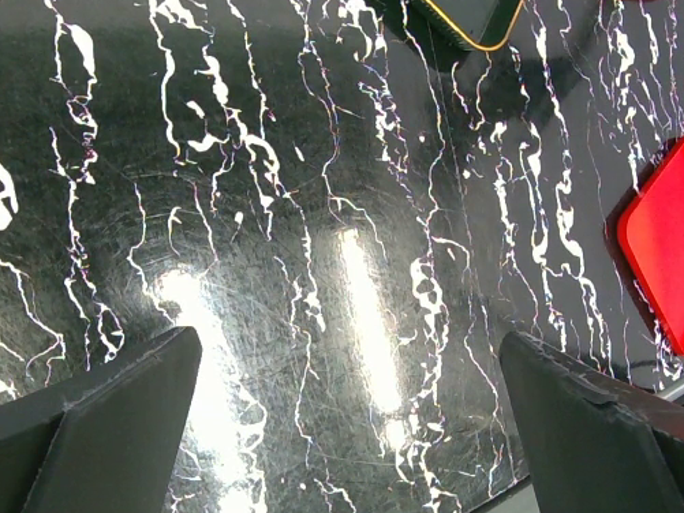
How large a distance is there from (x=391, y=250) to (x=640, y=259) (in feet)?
0.99

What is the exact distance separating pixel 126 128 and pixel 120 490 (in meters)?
0.24

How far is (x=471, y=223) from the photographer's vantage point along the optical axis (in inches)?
16.49

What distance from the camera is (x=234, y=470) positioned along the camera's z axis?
12.50 inches

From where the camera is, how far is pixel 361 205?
14.56 inches

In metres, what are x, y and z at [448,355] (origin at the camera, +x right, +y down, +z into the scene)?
(0.081, 0.075, 0.401)

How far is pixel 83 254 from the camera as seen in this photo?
28.5 cm

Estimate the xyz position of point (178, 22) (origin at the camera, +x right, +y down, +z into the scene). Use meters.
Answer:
(-0.095, -0.137, 0.316)

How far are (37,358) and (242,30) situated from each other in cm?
22.3

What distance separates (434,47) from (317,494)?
13.17 inches

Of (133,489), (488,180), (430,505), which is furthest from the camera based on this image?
(488,180)

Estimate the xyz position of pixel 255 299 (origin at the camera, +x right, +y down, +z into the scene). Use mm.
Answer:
(-53, 27, 330)

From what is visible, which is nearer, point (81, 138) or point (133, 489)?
point (133, 489)

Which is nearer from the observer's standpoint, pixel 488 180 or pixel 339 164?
pixel 339 164

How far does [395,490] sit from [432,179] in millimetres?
229

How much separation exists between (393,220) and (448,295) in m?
0.07

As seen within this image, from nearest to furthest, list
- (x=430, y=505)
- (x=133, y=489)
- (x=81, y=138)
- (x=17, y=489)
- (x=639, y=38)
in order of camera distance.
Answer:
(x=17, y=489)
(x=133, y=489)
(x=81, y=138)
(x=430, y=505)
(x=639, y=38)

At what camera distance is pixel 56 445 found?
79 millimetres

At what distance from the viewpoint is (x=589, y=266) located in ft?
1.60

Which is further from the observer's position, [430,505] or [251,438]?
[430,505]

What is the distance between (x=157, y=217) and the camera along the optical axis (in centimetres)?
30.4

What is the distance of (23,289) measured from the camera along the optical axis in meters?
0.27

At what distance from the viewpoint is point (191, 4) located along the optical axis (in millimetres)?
320
